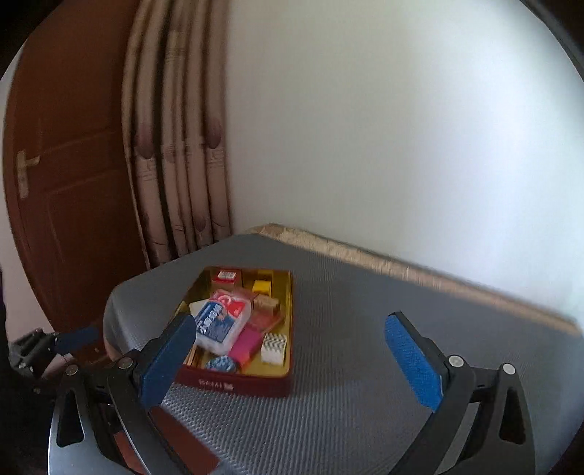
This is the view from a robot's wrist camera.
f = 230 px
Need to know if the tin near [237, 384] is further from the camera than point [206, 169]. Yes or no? No
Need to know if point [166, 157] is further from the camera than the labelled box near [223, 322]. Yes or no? Yes
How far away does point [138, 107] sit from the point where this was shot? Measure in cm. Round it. It's about 55 centimetres away.
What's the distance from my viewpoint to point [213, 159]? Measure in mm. 843 millimetres.
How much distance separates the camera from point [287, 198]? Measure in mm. I'd estimate 763 millimetres.
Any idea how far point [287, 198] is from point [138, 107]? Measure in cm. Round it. It comes to 67 centimetres.
